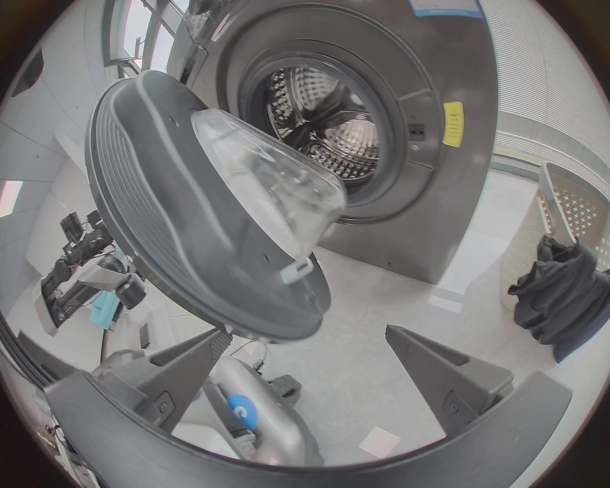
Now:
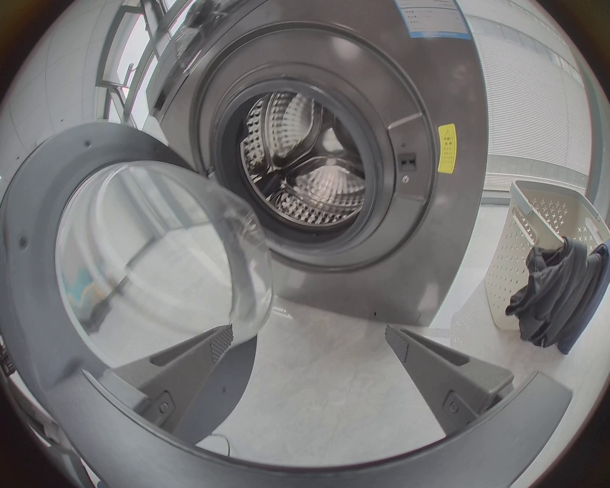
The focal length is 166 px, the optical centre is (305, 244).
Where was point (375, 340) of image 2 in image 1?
[388, 286]
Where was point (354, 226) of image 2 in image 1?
[370, 183]
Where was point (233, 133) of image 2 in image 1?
[259, 100]
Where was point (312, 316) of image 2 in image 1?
[336, 260]
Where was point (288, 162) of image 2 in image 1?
[317, 115]
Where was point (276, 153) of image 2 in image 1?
[305, 106]
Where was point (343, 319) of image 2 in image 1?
[362, 266]
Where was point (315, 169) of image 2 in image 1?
[344, 122]
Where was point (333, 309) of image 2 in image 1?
[354, 256]
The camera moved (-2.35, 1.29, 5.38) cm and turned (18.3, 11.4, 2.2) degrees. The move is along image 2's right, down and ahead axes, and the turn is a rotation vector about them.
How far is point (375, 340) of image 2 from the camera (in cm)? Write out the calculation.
Same point in image 1: (388, 286)
Lens distortion: too large to triangulate
Depth by eye ~ 42.6 cm
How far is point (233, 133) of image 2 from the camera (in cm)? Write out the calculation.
Same point in image 1: (259, 100)
Lens distortion: too large to triangulate
Depth by eye ~ 24.8 cm
